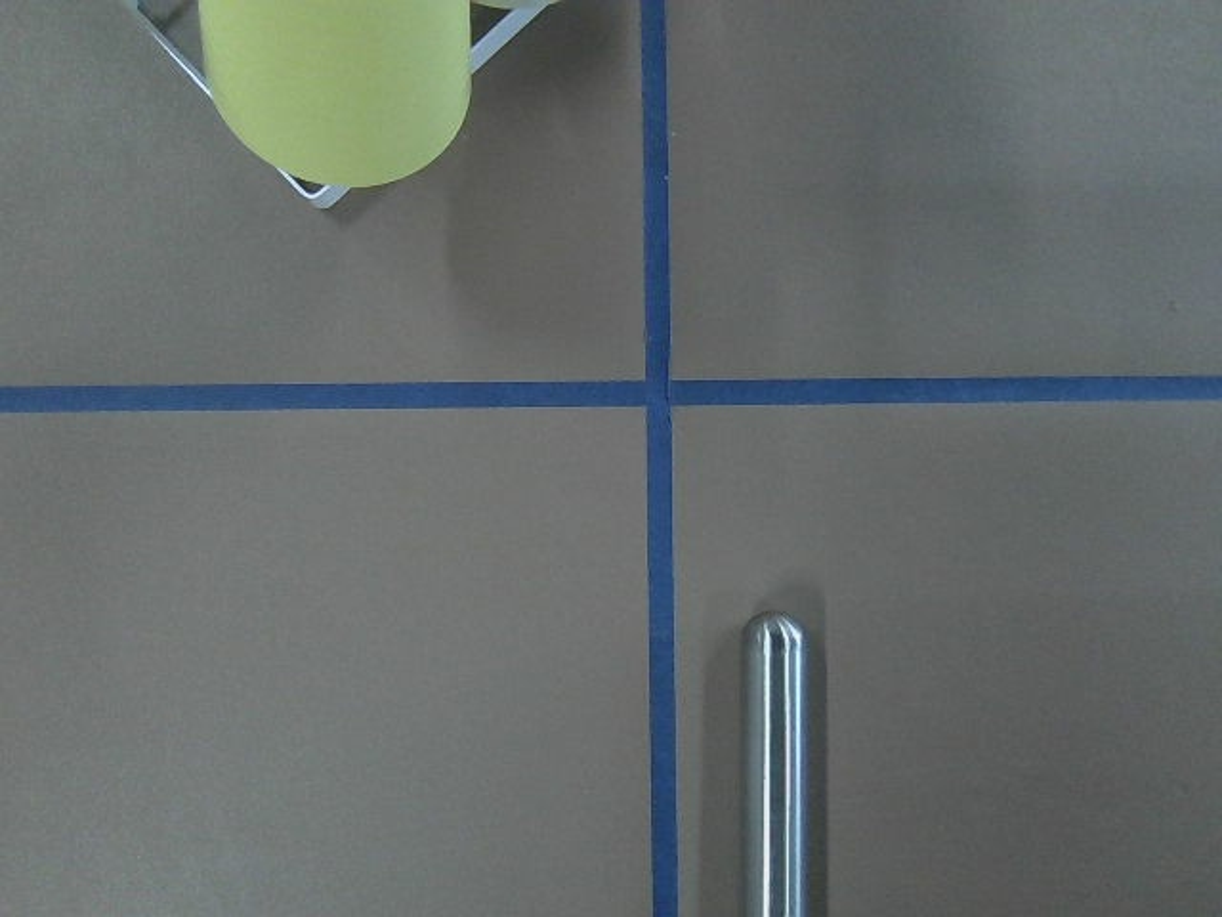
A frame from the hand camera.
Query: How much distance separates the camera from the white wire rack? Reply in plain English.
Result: From the viewpoint of this photo, the white wire rack is 33.8 cm away.
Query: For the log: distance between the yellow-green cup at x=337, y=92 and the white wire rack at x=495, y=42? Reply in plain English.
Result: The estimated distance from the white wire rack at x=495, y=42 to the yellow-green cup at x=337, y=92 is 12.8 cm.
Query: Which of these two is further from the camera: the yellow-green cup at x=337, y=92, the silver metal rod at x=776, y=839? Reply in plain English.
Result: Ranking the yellow-green cup at x=337, y=92 and the silver metal rod at x=776, y=839 by depth, the farther comes out as the silver metal rod.
